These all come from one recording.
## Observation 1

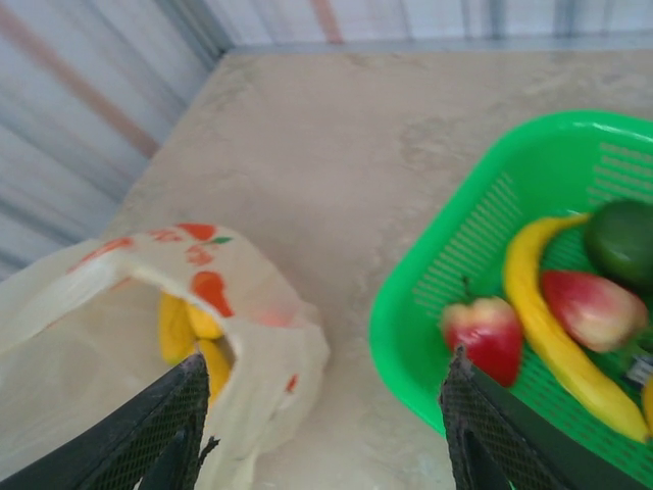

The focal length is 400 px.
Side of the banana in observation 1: right.
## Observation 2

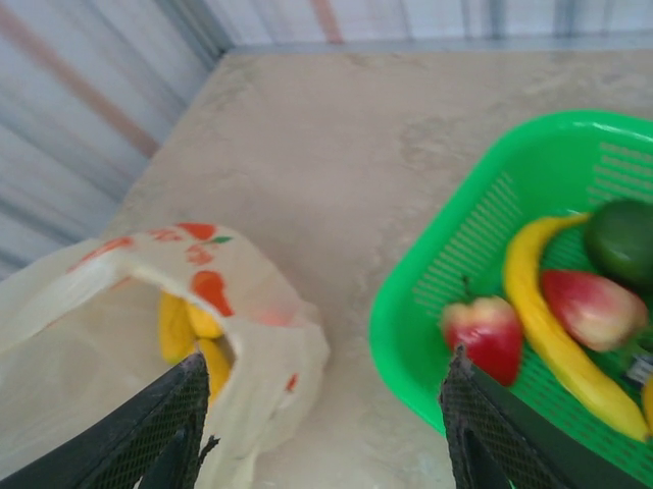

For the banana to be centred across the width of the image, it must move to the left.
